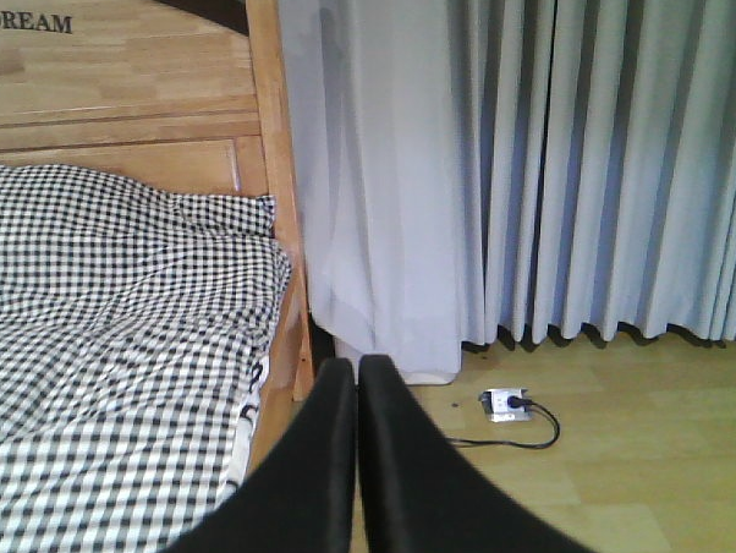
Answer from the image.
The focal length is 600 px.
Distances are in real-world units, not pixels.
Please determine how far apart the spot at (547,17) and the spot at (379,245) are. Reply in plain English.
66cm

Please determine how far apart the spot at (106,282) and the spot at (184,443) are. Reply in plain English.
57cm

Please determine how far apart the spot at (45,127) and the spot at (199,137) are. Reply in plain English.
33cm

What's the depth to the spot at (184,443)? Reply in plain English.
The depth is 69cm.

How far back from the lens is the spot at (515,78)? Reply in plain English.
I'd estimate 147cm.

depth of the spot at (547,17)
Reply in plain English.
Roughly 142cm.

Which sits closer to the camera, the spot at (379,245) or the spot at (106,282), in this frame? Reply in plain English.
Closer: the spot at (106,282)

